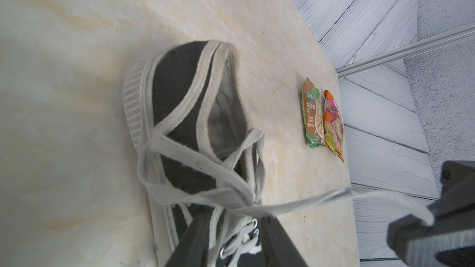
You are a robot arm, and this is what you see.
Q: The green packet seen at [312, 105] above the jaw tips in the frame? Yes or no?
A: Yes.
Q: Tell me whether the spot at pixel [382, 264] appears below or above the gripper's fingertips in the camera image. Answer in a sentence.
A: The spot at pixel [382, 264] appears below the gripper's fingertips in the camera image.
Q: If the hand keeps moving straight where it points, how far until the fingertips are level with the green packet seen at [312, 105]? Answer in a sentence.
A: Depth-wise, along the approach, the green packet seen at [312, 105] lies in front of the fingers by 31.6 cm.
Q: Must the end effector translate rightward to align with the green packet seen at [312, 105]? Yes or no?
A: yes
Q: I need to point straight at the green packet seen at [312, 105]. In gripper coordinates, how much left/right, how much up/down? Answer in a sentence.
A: The in-plane displacement from the gripper axis to the green packet seen at [312, 105] amounts to 18.8 cm right and 7.6 cm down.
